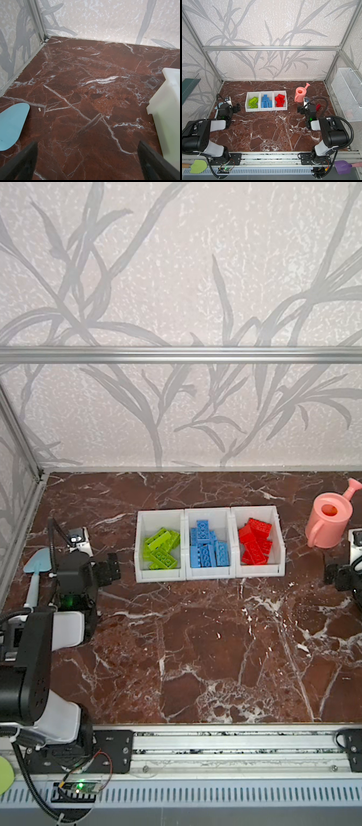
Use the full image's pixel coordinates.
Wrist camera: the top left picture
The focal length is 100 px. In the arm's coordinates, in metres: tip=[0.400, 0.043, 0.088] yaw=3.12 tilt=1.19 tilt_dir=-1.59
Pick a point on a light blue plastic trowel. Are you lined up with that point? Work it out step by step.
Light blue plastic trowel: pixel (1, 129)
Spot straight below the gripper: (86, 162)
Gap right in the image ≈ -0.132 m
Gap up in the image ≈ 0.037 m
Image right, in the arm's axes = (cos(yaw), sin(yaw)) = (cos(3.12), sin(3.12)) = (-1.000, 0.022)
Image up, in the arm's axes = (-sin(yaw), cos(yaw)) = (-0.022, -1.000)
Move = gap right × image right + gap up × image up = -0.132 × (-1.000, 0.022) + 0.037 × (-0.022, -1.000) = (0.131, -0.040) m
Target = tip + move = (0.400, 0.043) + (0.131, -0.040) = (0.531, 0.003) m
Length of the move = √(0.131² + (-0.040)²) = 0.137 m
Lined up (within 0.02 m)? 0.137 ≥ 0.02, so no
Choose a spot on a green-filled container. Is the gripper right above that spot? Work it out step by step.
Green-filled container: pixel (177, 124)
Spot straight below the gripper: (86, 162)
Gap right in the image ≈ 0.114 m
Gap up in the image ≈ 0.027 m
Image right, in the arm's axes = (cos(yaw), sin(yaw)) = (cos(3.12), sin(3.12)) = (-1.000, 0.022)
Image up, in the arm's axes = (-sin(yaw), cos(yaw)) = (-0.022, -1.000)
Move = gap right × image right + gap up × image up = 0.114 × (-1.000, 0.022) + 0.027 × (-0.022, -1.000) = (-0.115, -0.024) m
Target = tip + move = (0.400, 0.043) + (-0.115, -0.024) = (0.285, 0.019) m
Length of the move = √((-0.115)² + (-0.024)²) = 0.117 m
Lined up (within 0.02 m)? 0.117 ≥ 0.02, so no
